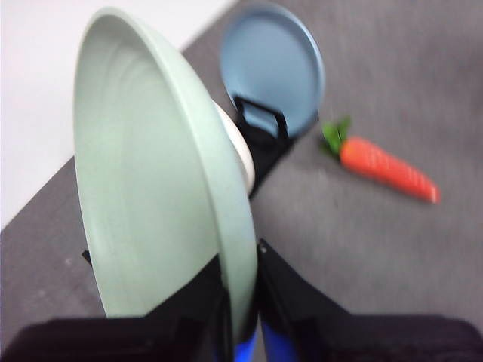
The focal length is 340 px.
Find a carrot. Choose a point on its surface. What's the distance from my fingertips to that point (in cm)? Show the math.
Where the fingertips would meet: pixel (246, 250), depth ~ 13.3 cm
Carrot: pixel (359, 154), depth ~ 48.8 cm
Forward = object depth - fingertip depth = 48.8 - 13.3 = 35.5 cm
Right of the fingertips ~ 16.0 cm
Down from the fingertips ~ -6.5 cm
Total distance = sqrt(forward**2 + right**2 + down**2) = sqrt(35.5**2 + 16.0**2 + (-6.5)**2) = 39.5 cm
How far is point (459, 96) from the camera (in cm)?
52.5
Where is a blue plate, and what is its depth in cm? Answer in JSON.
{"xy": [272, 67], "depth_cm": 53.7}
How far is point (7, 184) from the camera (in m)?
0.662
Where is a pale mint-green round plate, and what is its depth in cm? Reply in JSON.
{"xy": [164, 207], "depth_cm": 19.1}
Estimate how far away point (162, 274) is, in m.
0.203
